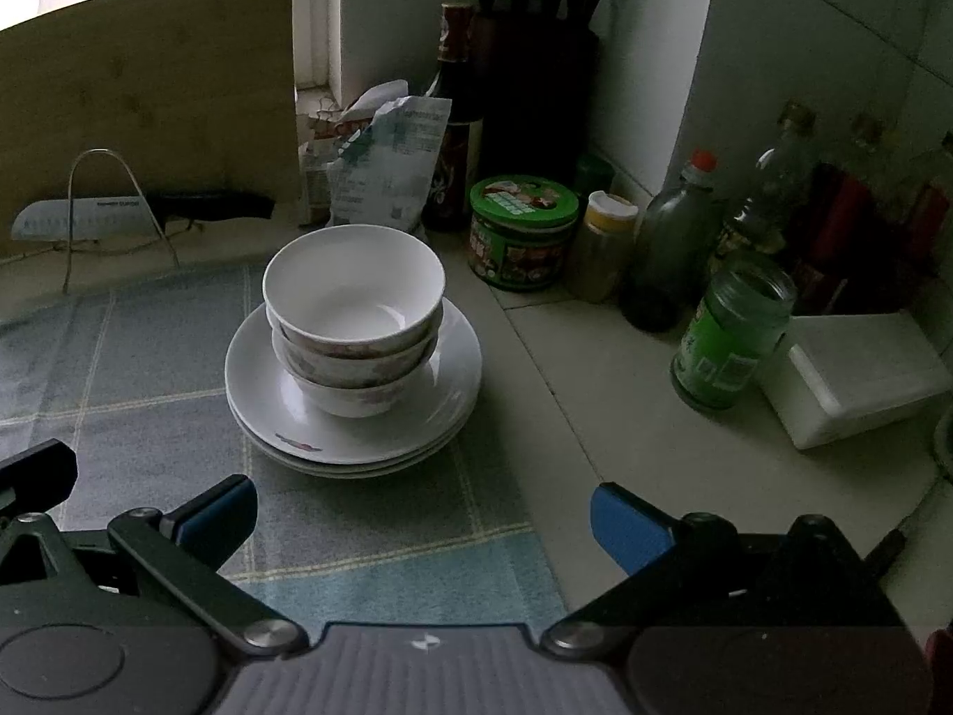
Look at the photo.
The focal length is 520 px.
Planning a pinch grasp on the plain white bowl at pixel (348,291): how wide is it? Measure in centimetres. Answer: Just about 10.7 cm.
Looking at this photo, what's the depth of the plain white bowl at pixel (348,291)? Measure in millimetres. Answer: The depth is 342 mm.
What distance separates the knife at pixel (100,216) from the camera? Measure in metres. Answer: Maybe 0.431 m.
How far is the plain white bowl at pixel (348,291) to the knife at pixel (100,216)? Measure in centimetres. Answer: Somewhere around 30.3 cm.
